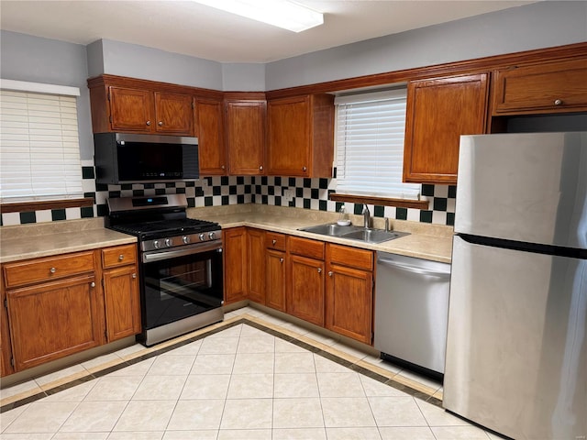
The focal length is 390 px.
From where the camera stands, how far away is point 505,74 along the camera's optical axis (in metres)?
2.46

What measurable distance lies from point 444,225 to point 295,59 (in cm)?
203

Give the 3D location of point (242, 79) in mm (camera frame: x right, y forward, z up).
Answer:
(-514, 3980, 1422)

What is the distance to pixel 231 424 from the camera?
2.29m

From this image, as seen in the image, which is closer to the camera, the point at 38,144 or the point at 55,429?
the point at 55,429

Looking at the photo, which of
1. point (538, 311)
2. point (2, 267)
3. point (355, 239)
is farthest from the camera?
point (355, 239)

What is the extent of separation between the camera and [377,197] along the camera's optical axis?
11.6 feet

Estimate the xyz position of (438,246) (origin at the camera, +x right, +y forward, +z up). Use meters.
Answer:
(1.05, 2.84, -0.19)

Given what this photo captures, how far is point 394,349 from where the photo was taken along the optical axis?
2.87 meters

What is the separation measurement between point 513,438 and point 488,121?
1880 millimetres

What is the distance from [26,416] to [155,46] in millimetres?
2861

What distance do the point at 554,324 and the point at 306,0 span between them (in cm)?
222

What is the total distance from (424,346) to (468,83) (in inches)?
70.4

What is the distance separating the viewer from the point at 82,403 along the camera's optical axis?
8.16 ft

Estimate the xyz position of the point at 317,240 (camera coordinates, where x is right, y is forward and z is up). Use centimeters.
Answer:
(20, 327, -17)

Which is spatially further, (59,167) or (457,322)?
(59,167)

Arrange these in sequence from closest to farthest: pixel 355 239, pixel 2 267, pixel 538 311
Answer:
pixel 538 311, pixel 2 267, pixel 355 239

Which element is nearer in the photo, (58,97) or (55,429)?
(55,429)

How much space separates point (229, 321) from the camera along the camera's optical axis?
12.4ft

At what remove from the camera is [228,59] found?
381 centimetres

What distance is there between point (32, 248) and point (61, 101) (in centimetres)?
130

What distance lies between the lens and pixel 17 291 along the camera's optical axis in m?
2.59

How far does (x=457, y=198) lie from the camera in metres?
2.21
